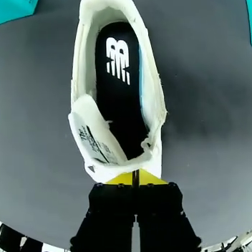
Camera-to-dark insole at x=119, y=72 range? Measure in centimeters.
17.3 cm.
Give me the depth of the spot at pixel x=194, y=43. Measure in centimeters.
19.3 cm.
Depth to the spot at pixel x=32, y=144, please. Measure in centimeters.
24.4 cm.
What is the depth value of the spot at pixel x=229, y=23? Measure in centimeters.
17.6 cm.
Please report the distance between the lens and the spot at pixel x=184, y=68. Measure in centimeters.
20.5 cm.
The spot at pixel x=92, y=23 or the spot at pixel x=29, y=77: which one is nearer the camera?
The spot at pixel x=92, y=23.
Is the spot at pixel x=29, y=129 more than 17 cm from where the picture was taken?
Yes.
